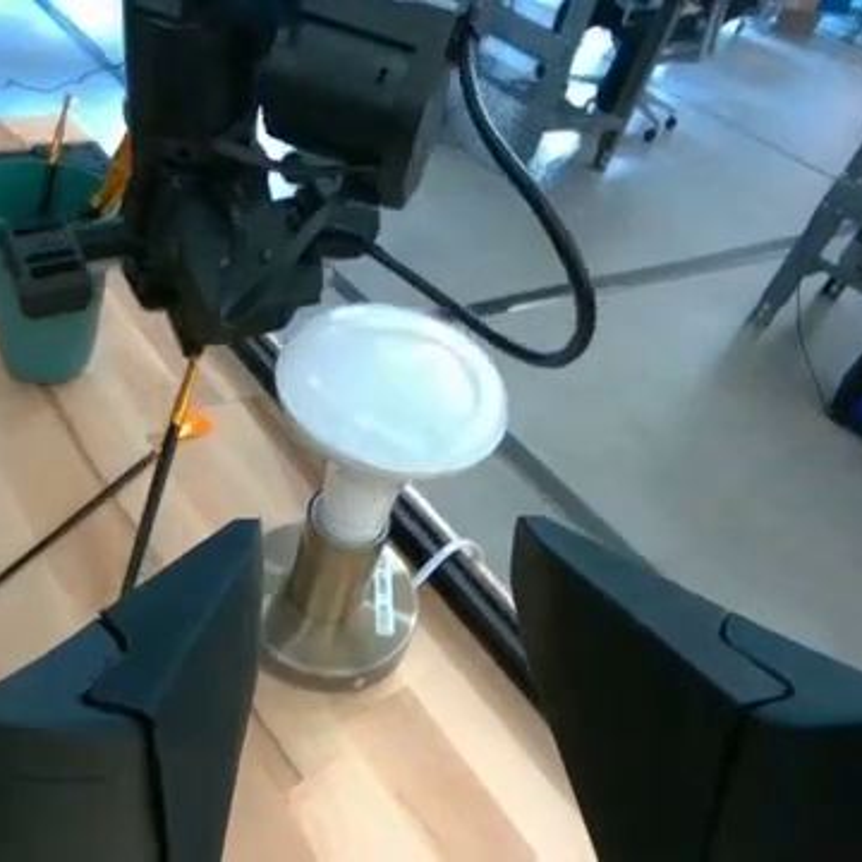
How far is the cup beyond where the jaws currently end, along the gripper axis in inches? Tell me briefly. Roughly 15 inches.
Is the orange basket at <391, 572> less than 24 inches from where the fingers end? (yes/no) No orange basket in view, so I can't say.
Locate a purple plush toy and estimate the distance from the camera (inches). The camera can't see the purple plush toy from here.
